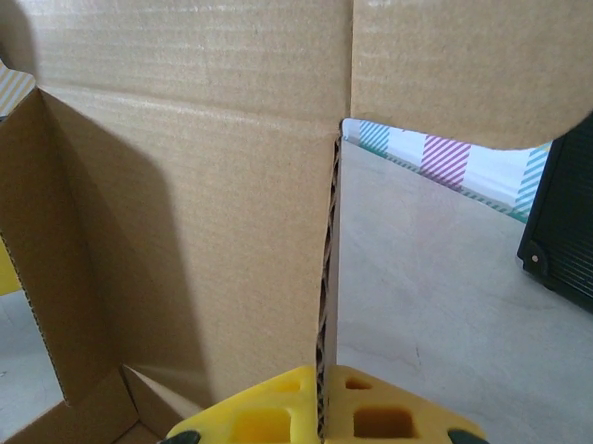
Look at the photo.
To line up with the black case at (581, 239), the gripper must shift right.
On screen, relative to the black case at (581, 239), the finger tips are lower.
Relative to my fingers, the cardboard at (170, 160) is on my left.
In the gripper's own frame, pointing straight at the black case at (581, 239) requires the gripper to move down.
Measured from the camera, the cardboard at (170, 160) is 113 mm away.
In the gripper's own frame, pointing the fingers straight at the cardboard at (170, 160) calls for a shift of 44 mm to the left and 43 mm up.
